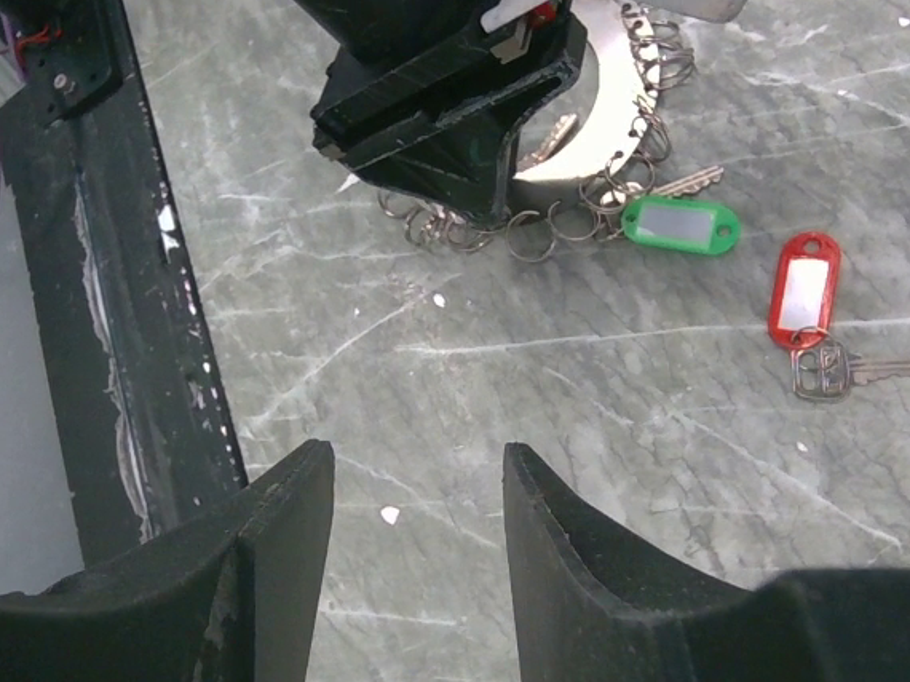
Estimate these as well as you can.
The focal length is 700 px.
Does a rightward nudge carry the red tag at (810, 254) away from the centre or toward the centre of the image? -> Away from the centre
If the small key at (829, 368) swapped spots with whatever lies at the centre of the frame, would the small key at (829, 368) head right or left? -> Left
Going by the picture, should the red tag at (810, 254) be shifted right or left to make it less off-centre? -> Left
